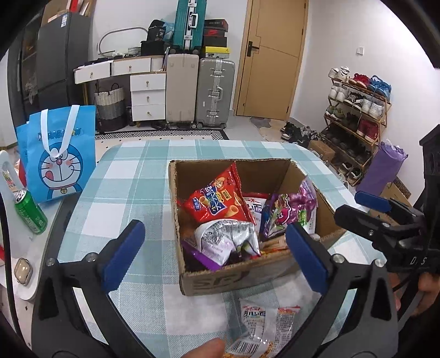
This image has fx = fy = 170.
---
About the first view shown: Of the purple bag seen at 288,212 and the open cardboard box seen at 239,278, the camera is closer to the open cardboard box.
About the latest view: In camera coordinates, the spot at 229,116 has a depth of 261.6 centimeters.
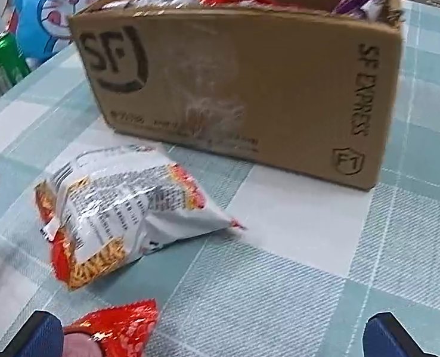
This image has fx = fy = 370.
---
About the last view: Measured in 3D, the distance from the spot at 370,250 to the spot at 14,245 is 22.9 centimeters.
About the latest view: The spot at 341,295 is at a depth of 17.1 centimeters.
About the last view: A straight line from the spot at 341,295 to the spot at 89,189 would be 13.7 centimeters long.
